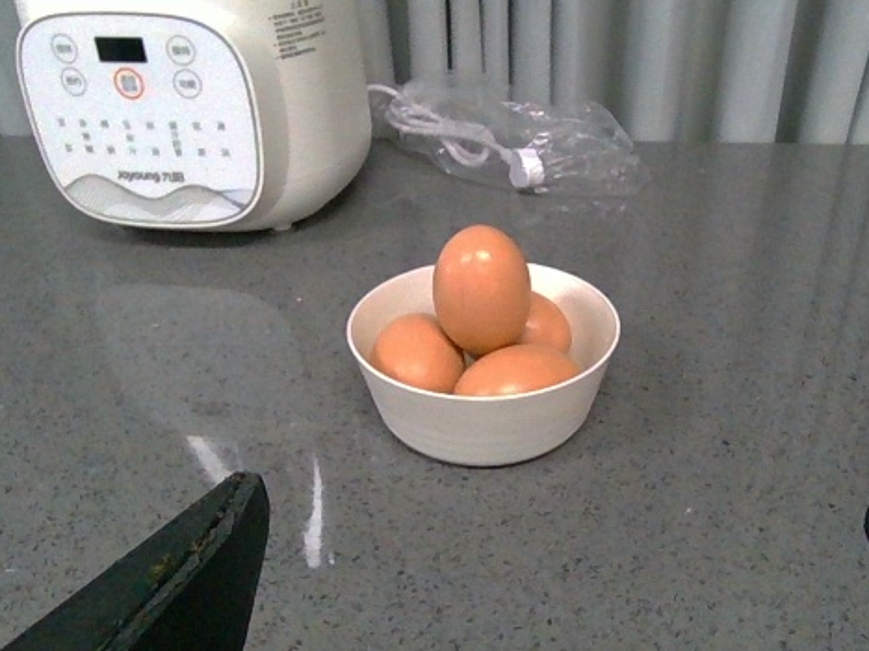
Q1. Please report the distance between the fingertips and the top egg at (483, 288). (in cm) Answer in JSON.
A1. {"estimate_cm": 20.5}

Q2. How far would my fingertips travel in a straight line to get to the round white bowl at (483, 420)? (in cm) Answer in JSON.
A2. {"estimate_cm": 18.3}

